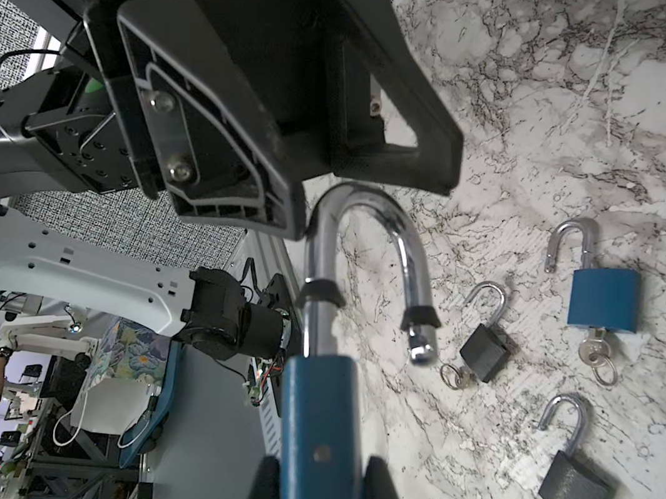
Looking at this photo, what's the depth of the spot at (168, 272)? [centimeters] 46.6 centimeters
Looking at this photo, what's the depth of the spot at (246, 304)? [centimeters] 53.9 centimeters
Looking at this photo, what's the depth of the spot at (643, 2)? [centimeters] 30.8 centimeters
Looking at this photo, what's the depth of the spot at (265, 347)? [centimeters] 54.0 centimeters
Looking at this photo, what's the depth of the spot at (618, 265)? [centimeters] 26.7 centimeters
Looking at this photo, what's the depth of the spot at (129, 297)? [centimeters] 43.4 centimeters
